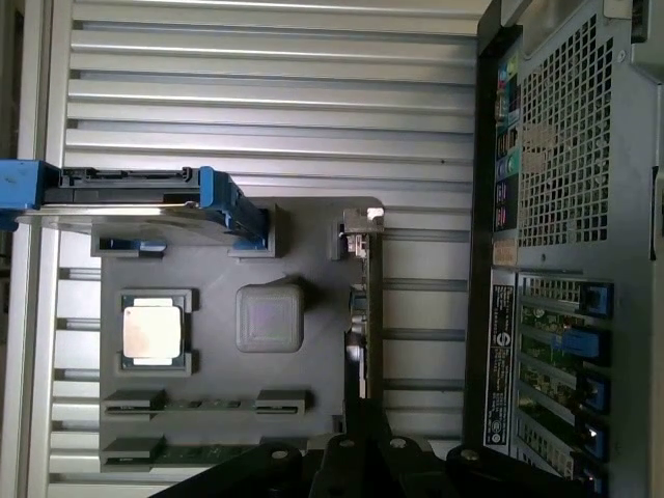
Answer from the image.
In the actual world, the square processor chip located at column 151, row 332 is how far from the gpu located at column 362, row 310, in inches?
6.4

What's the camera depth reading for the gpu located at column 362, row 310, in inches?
9.8

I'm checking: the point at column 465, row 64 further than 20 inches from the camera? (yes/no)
no

